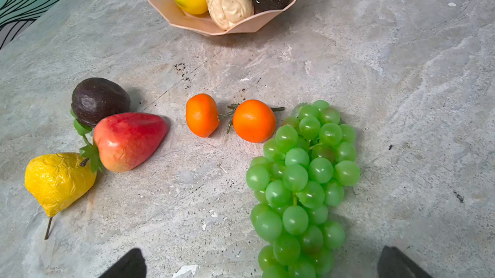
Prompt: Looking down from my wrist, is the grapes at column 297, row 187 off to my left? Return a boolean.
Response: False

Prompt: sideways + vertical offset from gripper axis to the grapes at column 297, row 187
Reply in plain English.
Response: Go 2.7 cm to the right and 2.2 cm down.

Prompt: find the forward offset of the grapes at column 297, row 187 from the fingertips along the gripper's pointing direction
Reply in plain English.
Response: Approximately 6.6 cm.

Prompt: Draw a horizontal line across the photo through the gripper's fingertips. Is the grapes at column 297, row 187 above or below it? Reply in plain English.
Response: The grapes at column 297, row 187 appears above the gripper's fingertips in the photo.

